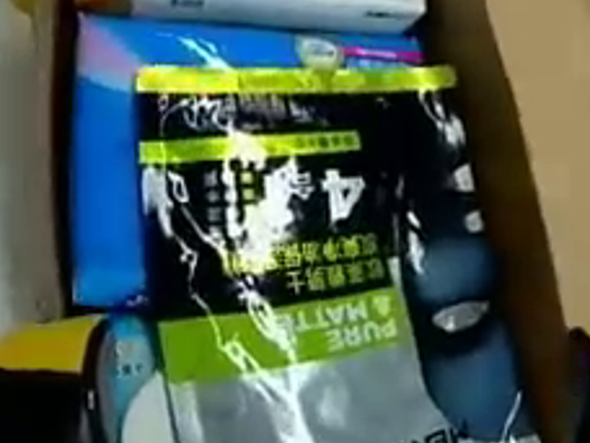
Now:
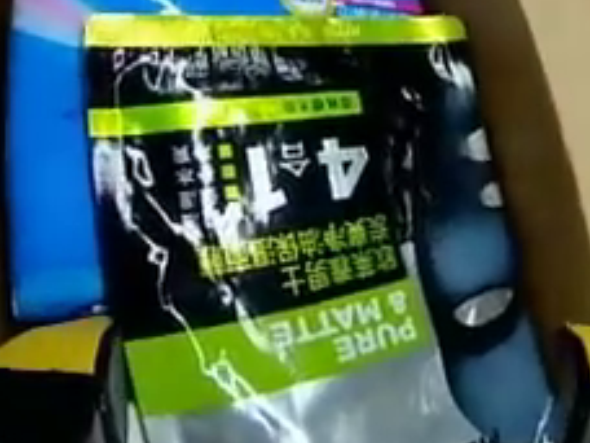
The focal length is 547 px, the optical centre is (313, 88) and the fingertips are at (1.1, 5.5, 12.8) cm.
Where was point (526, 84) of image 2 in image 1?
[508, 125]
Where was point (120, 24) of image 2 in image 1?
[165, 74]
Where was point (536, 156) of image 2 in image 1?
[516, 189]
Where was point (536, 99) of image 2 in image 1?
[515, 139]
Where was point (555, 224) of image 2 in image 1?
[528, 247]
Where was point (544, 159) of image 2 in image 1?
[521, 191]
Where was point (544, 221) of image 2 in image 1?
[519, 245]
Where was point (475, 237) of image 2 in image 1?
[455, 256]
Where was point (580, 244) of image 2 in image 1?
[546, 267]
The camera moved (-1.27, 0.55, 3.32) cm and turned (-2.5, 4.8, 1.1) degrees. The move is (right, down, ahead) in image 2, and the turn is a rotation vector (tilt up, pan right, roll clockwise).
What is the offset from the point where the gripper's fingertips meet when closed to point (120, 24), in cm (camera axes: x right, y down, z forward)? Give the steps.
Match in image 1: (165, 74)
Lens distortion: small
Corrected for the turn = (165, 74) rotated by (2.5, -4.8, -1.1) degrees = (114, 53)
Parallax in y = 53 − 24 = 29 px
Pixels from centre = 53 − 88 = -35 px
Depth = (focal length × move down − pixels from centre × move ahead) ÷ parallax = (547 × 0.55 − (-35) × 3.32) ÷ 29 = (300.85 − (-116.2)) ÷ 29 = 417.05 ÷ 29 = 14.4 cm
Right of the camera ≈ -5.4 cm
Down from the camera ≈ -1.8 cm
Offset = (right, down, depth) − fingertips = (-5.4, -1.8, 14.4) − (1.1, 5.5, 12.8) = (-6.5, -7.3, 1.6) cm
Would the fingertips close on that exact spot? no
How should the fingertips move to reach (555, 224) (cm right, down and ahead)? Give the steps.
Match in image 1: (528, 247)
Lens distortion: large, but it mostly cancels out here
Corrected for the turn = (528, 247) rotated by (2.5, -4.8, -1.1) degrees = (477, 214)
Parallax in x = 477 − 555 = -78 px
Pixels from centre = 477 − 313 = 164 px
Depth = (focal length × move right − pixels from centre × move ahead) ÷ parallax = (547 × (-1.27) − 164 × 3.32) ÷ (-78) = (-694.69 − 544.48) ÷ (-78) = -1239.17 ÷ (-78) = 15.9 cm
Right of the camera ≈ 7.7 cm
Down from the camera ≈ 4.3 cm
Offset = (right, down, depth) − fingertips = (7.7, 4.3, 15.9) − (1.1, 5.5, 12.8) = (6.6, -1.2, 3.1) cm
Would the fingertips close on that exact spot? no
